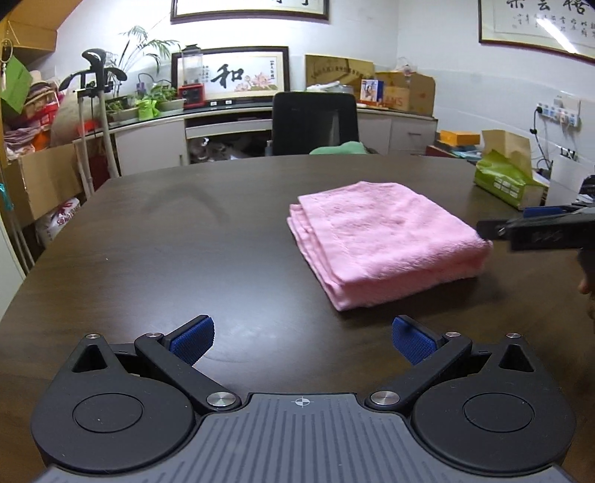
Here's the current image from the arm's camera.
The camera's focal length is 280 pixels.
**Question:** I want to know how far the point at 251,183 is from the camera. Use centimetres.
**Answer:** 43.6

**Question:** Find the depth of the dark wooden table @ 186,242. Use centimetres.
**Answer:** 28.0

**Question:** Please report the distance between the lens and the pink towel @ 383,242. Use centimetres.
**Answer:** 24.3

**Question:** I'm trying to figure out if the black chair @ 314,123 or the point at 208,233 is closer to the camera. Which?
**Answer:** point at 208,233

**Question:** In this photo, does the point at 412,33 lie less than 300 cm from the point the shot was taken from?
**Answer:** Yes

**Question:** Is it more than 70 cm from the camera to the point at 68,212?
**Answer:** Yes

